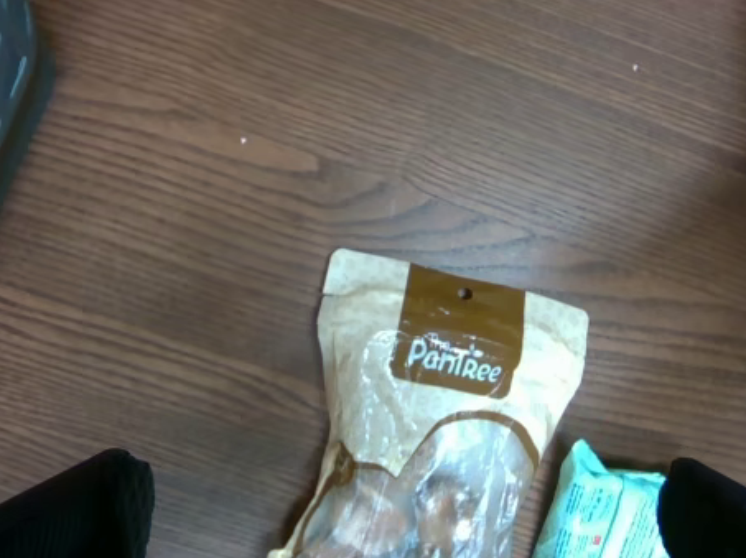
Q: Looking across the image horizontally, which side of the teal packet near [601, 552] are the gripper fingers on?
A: left
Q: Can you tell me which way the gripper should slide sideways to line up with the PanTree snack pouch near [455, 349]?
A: right
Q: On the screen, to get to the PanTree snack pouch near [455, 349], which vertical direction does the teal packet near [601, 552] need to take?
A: up
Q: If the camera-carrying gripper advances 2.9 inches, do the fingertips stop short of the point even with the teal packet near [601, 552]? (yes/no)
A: yes
